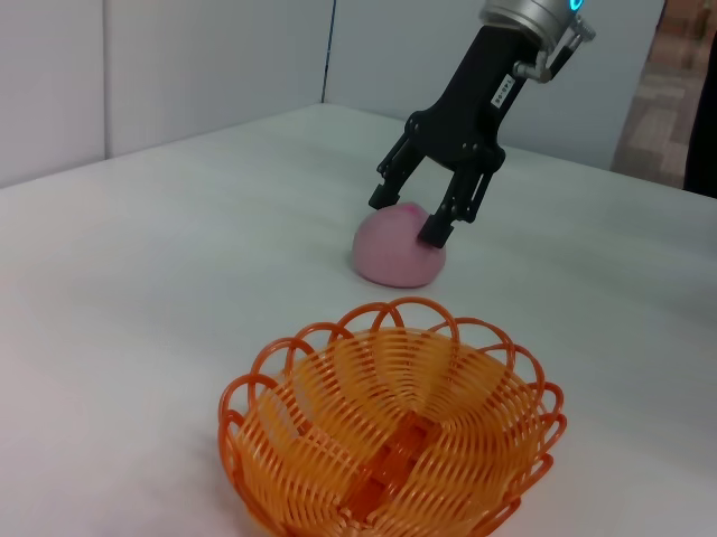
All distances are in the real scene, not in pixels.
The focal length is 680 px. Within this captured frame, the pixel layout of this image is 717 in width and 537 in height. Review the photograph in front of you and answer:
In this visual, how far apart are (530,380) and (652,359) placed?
3.62 inches

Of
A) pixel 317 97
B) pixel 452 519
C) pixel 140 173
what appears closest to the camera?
pixel 452 519

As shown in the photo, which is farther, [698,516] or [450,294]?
[450,294]

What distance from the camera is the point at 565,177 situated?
722mm

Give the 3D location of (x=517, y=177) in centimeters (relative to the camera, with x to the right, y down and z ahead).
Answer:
(17.0, -9.7, 70.0)

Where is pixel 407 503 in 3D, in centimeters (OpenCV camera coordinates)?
(2.2, 9.1, 27.0)

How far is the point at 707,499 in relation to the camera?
0.304 m

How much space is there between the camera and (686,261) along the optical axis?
55.4 cm

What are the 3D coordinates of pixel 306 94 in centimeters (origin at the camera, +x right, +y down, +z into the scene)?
(-5.3, -21.0, 80.9)

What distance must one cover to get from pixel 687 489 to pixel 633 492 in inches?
1.08

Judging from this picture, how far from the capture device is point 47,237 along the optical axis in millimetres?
443

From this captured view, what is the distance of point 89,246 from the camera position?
43.9cm

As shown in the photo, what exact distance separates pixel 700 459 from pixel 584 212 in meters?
0.337

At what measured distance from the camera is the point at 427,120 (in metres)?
0.425

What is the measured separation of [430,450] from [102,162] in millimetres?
404

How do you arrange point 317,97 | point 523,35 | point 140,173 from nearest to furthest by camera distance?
point 523,35 → point 140,173 → point 317,97

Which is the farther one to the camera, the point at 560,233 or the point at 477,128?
the point at 560,233

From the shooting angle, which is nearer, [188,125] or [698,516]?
[698,516]

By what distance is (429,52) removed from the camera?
78.8 centimetres

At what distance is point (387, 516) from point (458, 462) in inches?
1.79

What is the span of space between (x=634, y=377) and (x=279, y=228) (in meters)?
0.259

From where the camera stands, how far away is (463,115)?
41.4 cm

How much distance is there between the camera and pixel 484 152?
41.2 centimetres
